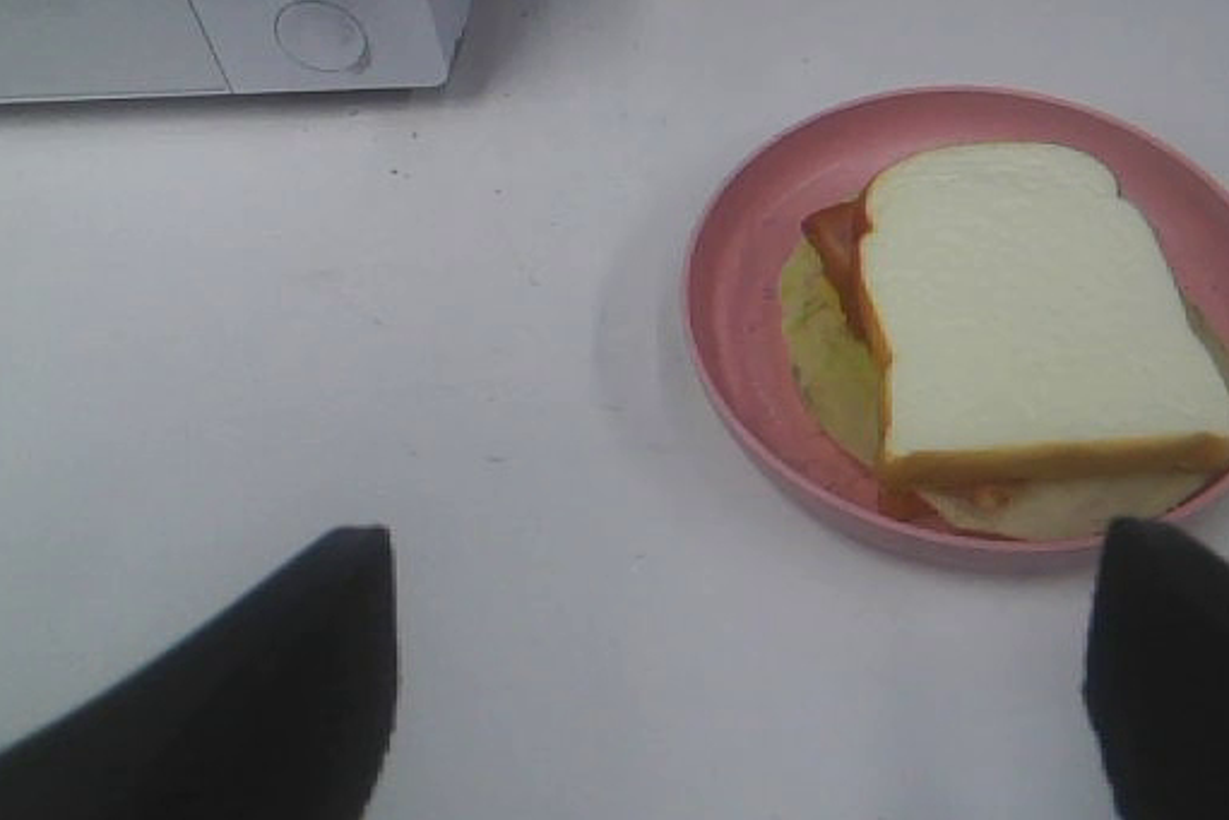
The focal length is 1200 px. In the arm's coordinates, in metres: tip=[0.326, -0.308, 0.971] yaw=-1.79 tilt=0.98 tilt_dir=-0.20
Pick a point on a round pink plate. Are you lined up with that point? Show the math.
Round pink plate: at (758, 345)
Going straight down, the gripper lands: below the image
Error right in the image ≈ 0.007 m
Error up in the image ≈ 0.194 m
Image right, in the arm's axes = (cos(yaw), sin(yaw)) = (cos(-1.79), sin(-1.79)) = (-0.217, -0.976)
Image up, in the arm's axes = (-sin(yaw), cos(yaw)) = (0.976, -0.217)
Move = error right * image right + error up * image up = 0.007 * (-0.217, -0.976) + 0.194 * (0.976, -0.217) = (0.188, -0.049) m
Goal = tip + move = (0.326, -0.308) + (0.188, -0.049) = (0.514, -0.357) m
Length of the move = sqrt(0.188^2 + (-0.049)^2) = 0.194 m
Lined up (within 0.02 m)? 0.194 >= 0.02, so no
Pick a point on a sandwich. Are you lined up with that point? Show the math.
Sandwich: at (1023, 333)
Going straight down, the gripper lands: below the image
Error right in the image ≈ 0.090 m
Error up in the image ≈ 0.169 m
Image right, in the arm's axes = (cos(yaw), sin(yaw)) = (cos(-1.79), sin(-1.79)) = (-0.217, -0.976)
Image up, in the arm's axes = (-sin(yaw), cos(yaw)) = (0.976, -0.217)
Move = error right * image right + error up * image up = 0.090 * (-0.217, -0.976) + 0.169 * (0.976, -0.217) = (0.145, -0.125) m
Goal = tip + move = (0.326, -0.308) + (0.145, -0.125) = (0.471, -0.433) m
Length of the move = sqrt(0.145^2 + (-0.125)^2) = 0.191 m
Lined up (within 0.02 m)? 0.191 >= 0.02, so no
